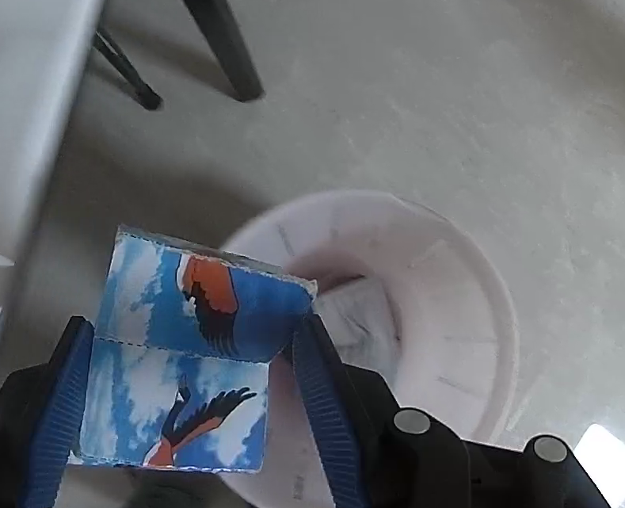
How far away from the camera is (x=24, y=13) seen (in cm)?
13.7

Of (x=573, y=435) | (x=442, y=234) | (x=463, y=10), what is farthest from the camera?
(x=463, y=10)

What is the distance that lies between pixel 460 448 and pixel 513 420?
0.916 metres

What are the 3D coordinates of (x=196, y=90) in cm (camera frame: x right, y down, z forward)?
(-22.4, -32.6, 92.0)

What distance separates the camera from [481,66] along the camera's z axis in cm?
93.5

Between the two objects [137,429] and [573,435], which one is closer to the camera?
[137,429]

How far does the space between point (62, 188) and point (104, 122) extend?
16.3cm

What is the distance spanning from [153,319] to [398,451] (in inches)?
2.27

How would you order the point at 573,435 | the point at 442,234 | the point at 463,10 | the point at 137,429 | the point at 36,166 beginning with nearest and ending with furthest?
the point at 137,429, the point at 36,166, the point at 442,234, the point at 573,435, the point at 463,10

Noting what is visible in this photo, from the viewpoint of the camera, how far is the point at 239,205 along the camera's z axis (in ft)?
2.937

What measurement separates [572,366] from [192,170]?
0.855m

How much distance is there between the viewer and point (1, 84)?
0.134 metres

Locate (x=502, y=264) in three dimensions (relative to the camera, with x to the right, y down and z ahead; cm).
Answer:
(36.8, 2.6, 89.1)

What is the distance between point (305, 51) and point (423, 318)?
64.0 cm

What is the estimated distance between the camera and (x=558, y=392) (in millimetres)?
868

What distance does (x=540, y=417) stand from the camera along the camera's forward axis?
2.831 feet

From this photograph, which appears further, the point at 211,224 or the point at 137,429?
the point at 211,224

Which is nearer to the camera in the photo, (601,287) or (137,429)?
(137,429)

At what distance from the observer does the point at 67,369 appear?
8.5cm

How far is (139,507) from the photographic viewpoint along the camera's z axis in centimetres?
67.6

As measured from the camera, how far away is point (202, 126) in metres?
0.911

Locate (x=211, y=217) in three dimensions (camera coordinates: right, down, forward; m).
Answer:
(-0.186, -0.067, 0.892)

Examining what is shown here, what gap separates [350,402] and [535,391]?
92.7 cm
